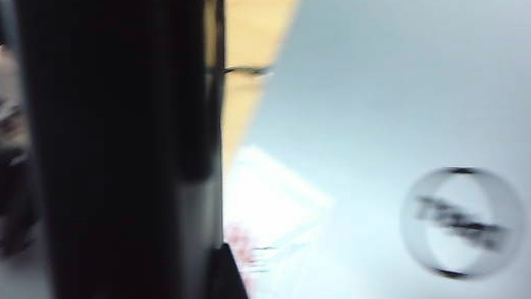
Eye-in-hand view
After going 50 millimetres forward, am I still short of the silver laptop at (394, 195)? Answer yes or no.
Yes
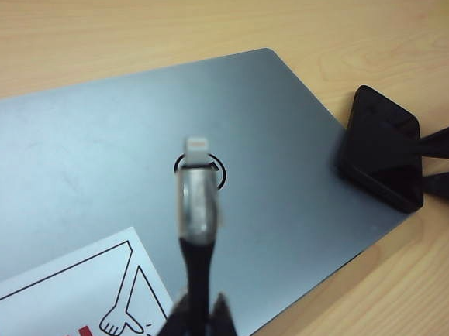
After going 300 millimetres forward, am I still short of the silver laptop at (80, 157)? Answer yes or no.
No
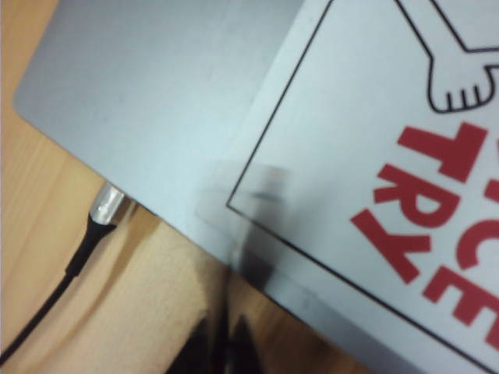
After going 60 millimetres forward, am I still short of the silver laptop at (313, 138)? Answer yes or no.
No
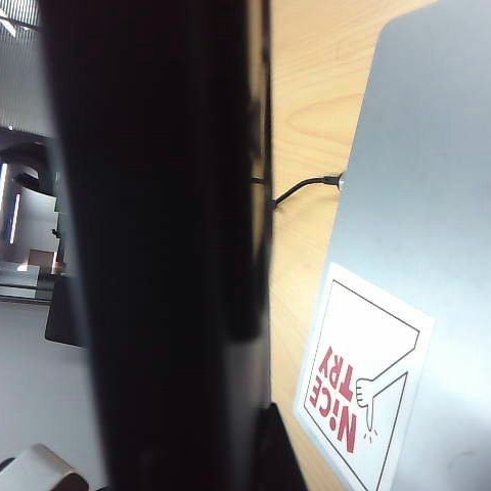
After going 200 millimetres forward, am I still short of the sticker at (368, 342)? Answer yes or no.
No
